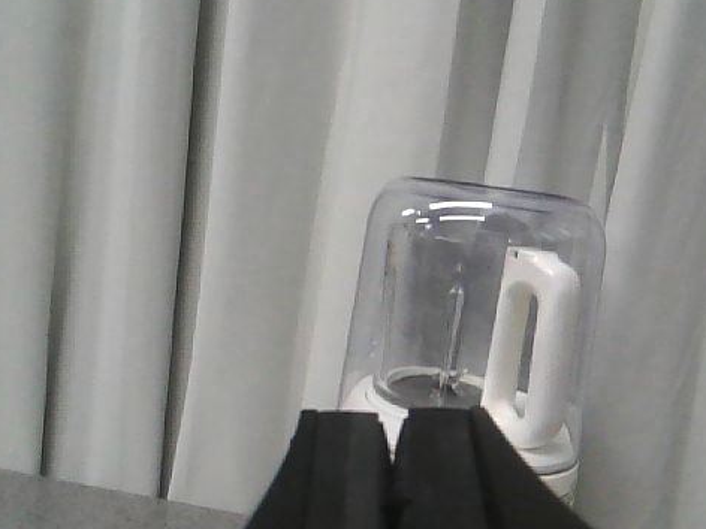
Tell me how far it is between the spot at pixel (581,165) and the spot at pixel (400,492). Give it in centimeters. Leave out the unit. 65.9
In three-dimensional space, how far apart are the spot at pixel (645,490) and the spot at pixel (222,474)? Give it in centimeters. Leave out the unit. 41.2
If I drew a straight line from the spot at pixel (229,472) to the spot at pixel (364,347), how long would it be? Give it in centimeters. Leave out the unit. 22.3
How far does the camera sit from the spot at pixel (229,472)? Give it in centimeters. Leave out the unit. 75.7
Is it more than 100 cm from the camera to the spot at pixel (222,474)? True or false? False
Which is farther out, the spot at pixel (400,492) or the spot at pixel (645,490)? spot at pixel (645,490)
